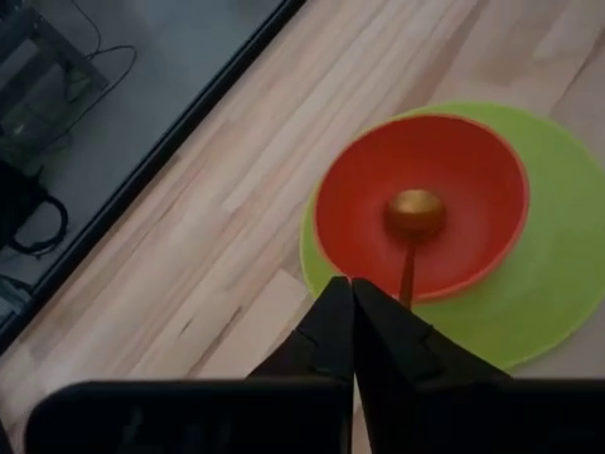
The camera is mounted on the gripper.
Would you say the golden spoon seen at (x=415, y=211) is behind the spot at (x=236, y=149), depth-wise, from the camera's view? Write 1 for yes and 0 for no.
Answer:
0
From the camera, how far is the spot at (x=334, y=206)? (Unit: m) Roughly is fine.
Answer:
0.34
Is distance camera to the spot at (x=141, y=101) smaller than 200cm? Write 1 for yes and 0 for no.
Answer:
0
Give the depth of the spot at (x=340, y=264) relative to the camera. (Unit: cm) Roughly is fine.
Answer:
31
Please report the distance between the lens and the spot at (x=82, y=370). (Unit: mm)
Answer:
445
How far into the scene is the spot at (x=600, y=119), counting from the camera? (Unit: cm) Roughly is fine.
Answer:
35
